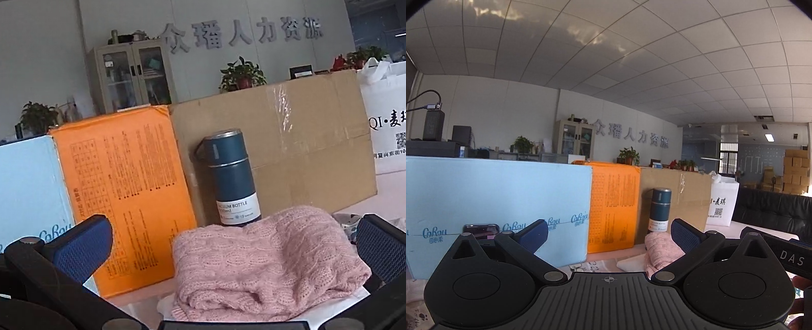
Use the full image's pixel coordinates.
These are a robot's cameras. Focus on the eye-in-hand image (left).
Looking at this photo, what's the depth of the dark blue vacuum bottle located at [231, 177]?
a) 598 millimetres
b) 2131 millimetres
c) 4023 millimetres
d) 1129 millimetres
a
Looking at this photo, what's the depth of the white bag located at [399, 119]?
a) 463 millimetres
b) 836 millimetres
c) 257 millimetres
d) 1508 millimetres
b
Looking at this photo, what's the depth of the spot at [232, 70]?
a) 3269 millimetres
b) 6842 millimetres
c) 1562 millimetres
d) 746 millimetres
a
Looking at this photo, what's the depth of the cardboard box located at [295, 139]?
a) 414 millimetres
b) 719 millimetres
b
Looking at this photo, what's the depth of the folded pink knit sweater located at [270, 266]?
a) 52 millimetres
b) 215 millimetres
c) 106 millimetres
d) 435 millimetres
d
